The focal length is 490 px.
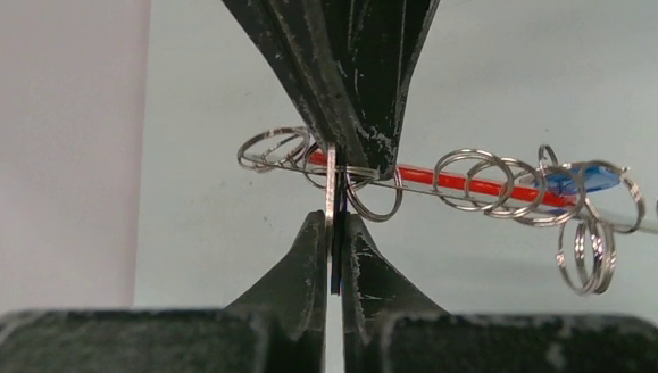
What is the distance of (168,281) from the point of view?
0.652 meters

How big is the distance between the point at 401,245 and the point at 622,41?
0.742ft

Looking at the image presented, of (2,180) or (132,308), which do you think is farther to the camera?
(132,308)

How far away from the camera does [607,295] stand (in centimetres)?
31.8

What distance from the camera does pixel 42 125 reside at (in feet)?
2.036

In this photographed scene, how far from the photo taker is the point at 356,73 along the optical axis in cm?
12.0

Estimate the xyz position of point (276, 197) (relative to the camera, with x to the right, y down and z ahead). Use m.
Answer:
(-0.056, 0.011, 0.527)

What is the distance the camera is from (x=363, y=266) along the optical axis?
99 millimetres

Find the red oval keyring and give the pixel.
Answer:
[417,173]

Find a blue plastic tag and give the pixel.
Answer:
(590,179)

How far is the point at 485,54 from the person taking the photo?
377 millimetres

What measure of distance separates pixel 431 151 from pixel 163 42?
45.9 cm

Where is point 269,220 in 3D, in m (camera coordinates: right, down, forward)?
(-0.063, 0.035, 0.531)

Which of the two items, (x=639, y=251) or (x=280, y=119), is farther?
(x=280, y=119)

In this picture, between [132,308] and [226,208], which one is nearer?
[226,208]

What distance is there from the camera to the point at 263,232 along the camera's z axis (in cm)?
53.8

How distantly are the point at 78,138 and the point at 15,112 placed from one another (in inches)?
3.12

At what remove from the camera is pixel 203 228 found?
0.607 meters

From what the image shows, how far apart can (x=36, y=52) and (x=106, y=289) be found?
323 millimetres
